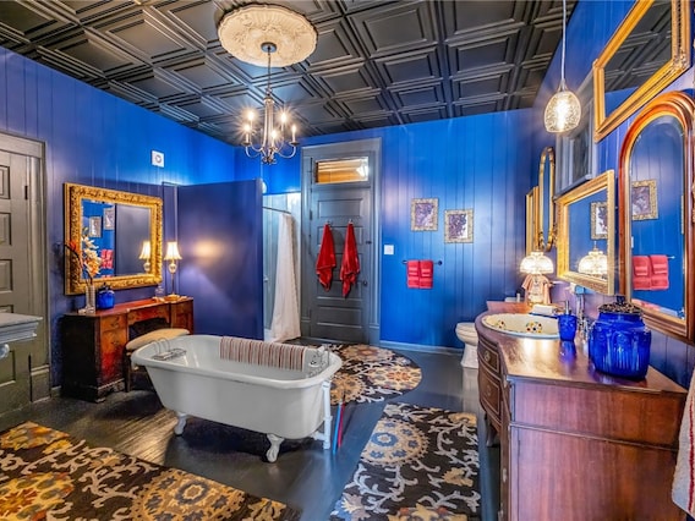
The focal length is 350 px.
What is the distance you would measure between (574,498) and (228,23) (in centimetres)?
294

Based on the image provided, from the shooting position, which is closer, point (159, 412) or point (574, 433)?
point (574, 433)

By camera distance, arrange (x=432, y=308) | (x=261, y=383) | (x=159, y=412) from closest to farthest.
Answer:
(x=261, y=383)
(x=159, y=412)
(x=432, y=308)

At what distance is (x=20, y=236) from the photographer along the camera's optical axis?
2.69 meters

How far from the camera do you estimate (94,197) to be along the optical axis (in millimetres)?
3227

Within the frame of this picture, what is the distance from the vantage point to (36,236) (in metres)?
2.81

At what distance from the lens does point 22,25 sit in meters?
2.33

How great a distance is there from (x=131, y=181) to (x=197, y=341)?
79.4 inches

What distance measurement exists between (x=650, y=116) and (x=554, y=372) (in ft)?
3.33

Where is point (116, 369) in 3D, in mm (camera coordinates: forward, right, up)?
(3014, -2068, -981)

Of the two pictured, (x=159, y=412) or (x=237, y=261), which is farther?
(x=237, y=261)

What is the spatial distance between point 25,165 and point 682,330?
163 inches

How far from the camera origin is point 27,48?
8.49 feet

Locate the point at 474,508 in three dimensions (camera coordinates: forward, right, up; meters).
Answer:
(1.76, 0.62, -1.23)

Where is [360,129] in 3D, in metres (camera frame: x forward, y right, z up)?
(4.64, 0.16, 1.74)

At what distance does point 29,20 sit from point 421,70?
116 inches

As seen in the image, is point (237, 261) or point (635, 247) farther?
point (237, 261)

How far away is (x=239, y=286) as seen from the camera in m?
3.88

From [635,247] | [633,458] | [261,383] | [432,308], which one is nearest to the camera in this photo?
[633,458]

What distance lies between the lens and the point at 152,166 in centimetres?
390

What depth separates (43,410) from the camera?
2679 mm

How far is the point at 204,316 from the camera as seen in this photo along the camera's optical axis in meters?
4.07

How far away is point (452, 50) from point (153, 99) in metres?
2.96
